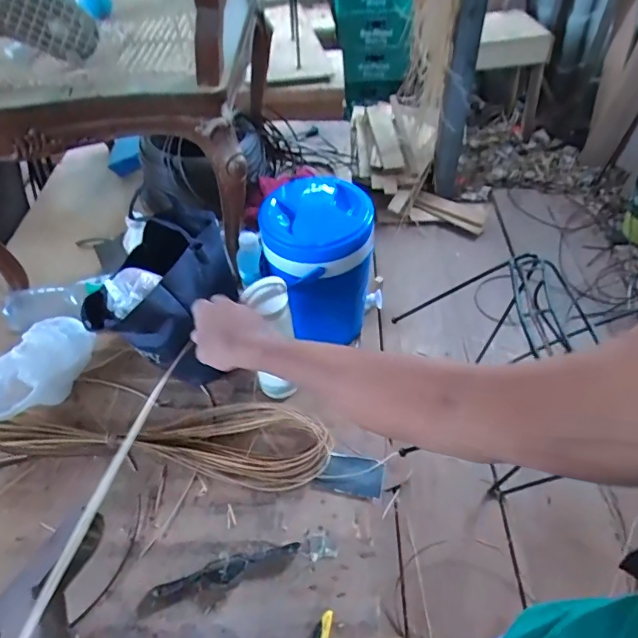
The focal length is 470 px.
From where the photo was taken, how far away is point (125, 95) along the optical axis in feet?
2.146

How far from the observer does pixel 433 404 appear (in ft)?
1.330

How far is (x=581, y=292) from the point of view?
177.8 cm

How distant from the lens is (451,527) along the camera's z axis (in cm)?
128.4

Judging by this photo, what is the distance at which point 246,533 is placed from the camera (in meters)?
0.655

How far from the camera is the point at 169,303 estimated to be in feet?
2.167

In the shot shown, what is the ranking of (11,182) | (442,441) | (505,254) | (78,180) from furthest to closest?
(505,254) > (78,180) > (11,182) > (442,441)

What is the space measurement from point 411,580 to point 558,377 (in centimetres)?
109.9

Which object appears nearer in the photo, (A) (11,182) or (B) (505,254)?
(A) (11,182)

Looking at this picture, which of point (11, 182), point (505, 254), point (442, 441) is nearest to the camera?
point (442, 441)

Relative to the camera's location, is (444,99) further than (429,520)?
Yes

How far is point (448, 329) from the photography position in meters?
1.683

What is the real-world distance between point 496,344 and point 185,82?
136.5 centimetres

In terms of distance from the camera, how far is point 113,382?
2.666ft

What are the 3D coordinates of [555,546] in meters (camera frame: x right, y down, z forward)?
(0.625, 0.602, 1.231)

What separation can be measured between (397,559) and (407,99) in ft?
6.085

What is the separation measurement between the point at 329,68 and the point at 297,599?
6.796ft

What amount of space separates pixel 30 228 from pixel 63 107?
0.522 m

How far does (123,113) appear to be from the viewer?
0.669 m

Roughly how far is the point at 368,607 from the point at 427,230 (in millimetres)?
1689

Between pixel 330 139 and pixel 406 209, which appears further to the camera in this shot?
pixel 406 209

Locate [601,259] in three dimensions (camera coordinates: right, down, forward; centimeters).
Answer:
(116.1, -24.5, 191.7)

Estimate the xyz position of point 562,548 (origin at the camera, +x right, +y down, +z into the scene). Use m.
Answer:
(0.640, 0.604, 1.226)
